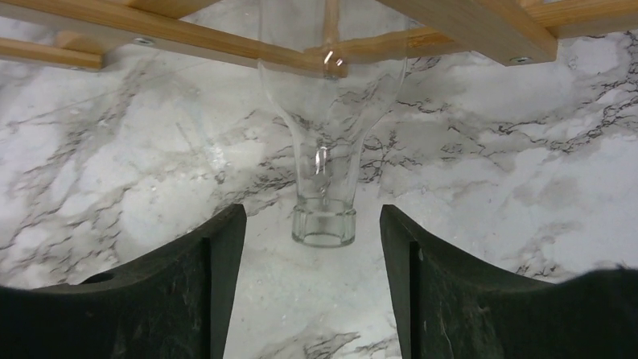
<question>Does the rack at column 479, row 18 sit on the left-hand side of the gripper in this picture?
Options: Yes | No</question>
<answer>No</answer>
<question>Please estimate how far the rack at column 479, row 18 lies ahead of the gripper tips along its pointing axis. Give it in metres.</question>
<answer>0.016 metres.</answer>
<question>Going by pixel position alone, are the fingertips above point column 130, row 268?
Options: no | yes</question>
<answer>yes</answer>
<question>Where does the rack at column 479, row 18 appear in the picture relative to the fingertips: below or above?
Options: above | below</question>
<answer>above</answer>
